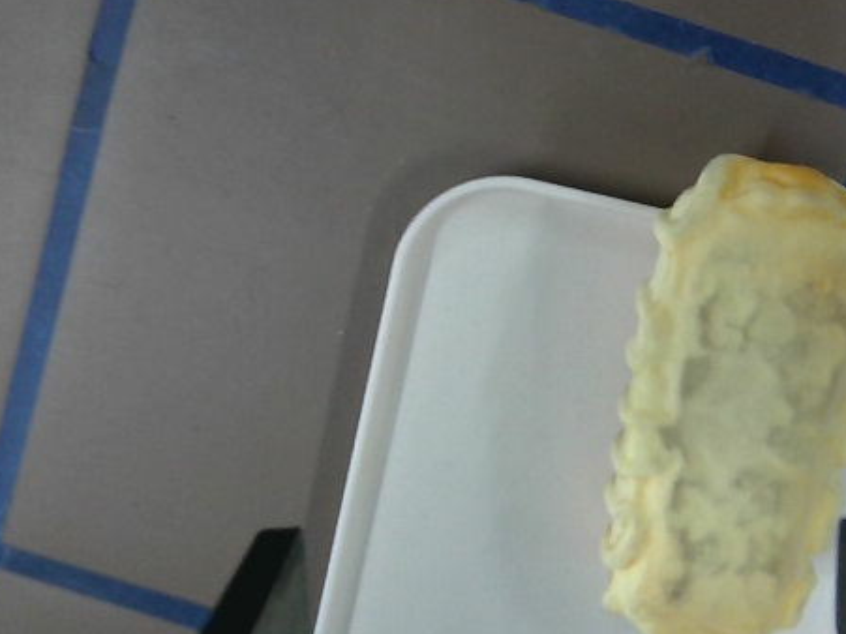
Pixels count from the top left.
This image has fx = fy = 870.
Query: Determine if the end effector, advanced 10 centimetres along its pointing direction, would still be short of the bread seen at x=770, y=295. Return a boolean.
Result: False
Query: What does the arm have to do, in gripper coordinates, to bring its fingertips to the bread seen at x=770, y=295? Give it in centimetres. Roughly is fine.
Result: 6 to the right, 3 up, 8 forward
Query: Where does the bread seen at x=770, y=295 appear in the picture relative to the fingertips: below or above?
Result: Above
